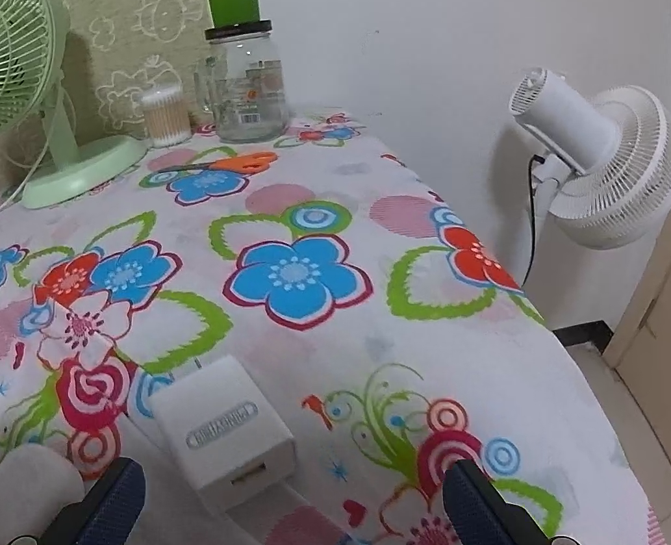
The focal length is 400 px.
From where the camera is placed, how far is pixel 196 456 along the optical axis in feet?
0.366

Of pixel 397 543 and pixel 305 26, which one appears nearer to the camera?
pixel 397 543

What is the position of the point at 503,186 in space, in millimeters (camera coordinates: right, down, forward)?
(322, -175, 712)

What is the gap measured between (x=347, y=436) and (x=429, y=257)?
0.425ft

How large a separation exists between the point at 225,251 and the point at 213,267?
0.70 inches

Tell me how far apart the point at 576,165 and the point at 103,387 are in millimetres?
621

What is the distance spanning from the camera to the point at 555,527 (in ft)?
0.354

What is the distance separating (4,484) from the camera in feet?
0.322

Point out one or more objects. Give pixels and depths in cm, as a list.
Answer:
- white fan [602, 162]: 47.0 cm
- white USB charger [225, 438]: 11.7 cm

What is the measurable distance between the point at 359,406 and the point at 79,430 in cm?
12.6

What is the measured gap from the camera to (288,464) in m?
0.125

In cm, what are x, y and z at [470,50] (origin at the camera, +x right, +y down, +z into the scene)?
(22.0, -36.4, 54.8)

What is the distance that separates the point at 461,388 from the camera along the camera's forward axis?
0.161 m

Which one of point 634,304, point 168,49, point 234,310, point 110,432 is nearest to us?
point 110,432

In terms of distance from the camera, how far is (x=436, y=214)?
0.284 metres

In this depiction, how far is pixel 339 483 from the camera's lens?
0.419 ft

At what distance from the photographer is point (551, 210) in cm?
55.6

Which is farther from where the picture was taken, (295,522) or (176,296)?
(176,296)
